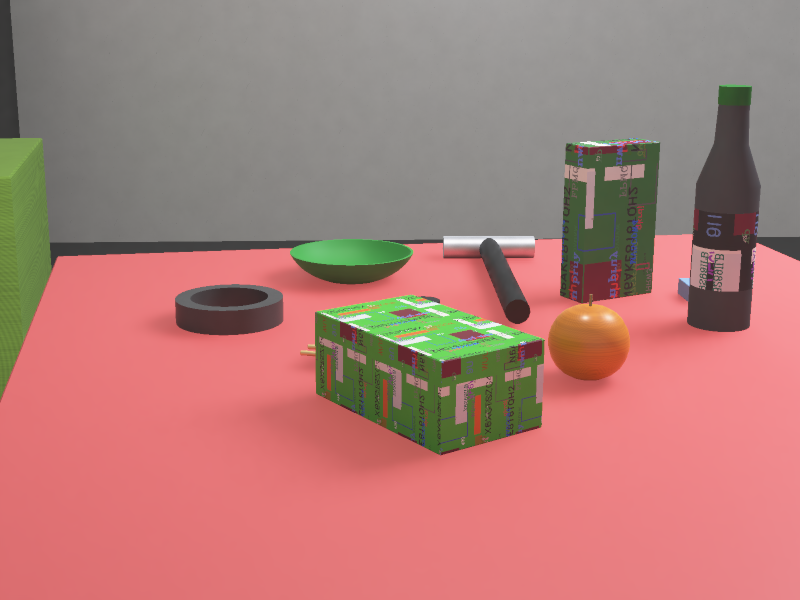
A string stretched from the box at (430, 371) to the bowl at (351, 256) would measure 0.59 m.
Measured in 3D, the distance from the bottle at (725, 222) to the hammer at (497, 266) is 0.27 m.
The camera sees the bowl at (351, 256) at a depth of 1.42 m.
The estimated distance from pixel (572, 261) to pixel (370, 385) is 0.42 m.
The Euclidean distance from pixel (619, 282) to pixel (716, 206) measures 0.17 m.
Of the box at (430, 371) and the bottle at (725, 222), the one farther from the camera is the bottle.
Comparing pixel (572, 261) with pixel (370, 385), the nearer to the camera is pixel (370, 385).
